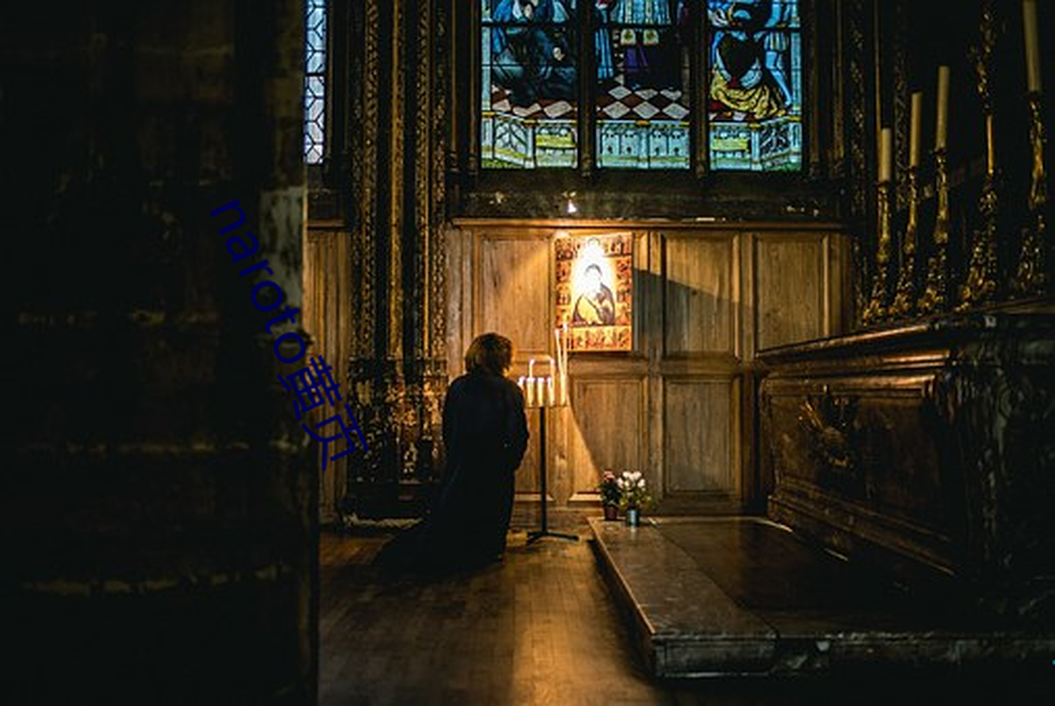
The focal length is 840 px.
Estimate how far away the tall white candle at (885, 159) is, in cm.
489.1
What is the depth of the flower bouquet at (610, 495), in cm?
574.2
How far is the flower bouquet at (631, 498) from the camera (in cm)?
564.5
